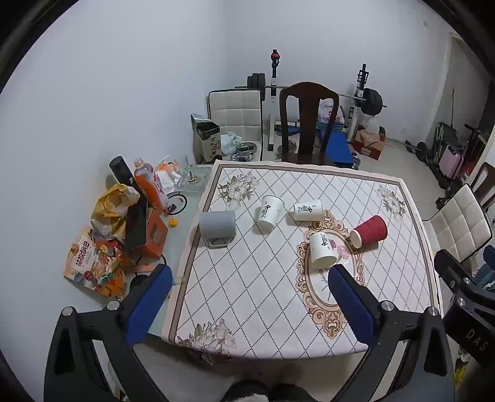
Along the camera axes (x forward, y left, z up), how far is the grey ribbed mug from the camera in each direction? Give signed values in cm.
(53.5, 9.4, -4.0)
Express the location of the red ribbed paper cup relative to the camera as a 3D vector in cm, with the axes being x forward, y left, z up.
(49.2, -37.6, -6.5)
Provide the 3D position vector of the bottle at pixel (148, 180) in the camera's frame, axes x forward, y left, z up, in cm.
(54.8, 32.3, 9.4)
